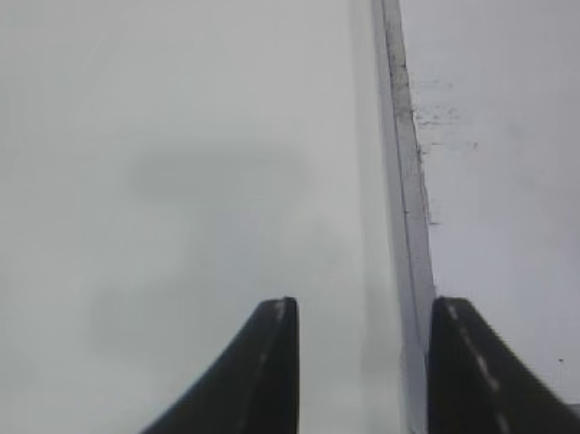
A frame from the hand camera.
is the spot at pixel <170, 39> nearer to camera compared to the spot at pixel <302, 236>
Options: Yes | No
No
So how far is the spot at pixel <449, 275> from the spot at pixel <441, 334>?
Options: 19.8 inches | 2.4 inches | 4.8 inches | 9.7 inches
9.7 inches
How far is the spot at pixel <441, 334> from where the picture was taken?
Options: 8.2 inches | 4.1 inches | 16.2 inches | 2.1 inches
4.1 inches
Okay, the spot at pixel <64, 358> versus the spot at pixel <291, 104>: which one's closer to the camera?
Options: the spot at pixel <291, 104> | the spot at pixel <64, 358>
the spot at pixel <64, 358>
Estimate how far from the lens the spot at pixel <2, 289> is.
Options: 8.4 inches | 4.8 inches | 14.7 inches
14.7 inches
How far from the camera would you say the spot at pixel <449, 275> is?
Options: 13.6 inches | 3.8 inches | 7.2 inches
13.6 inches
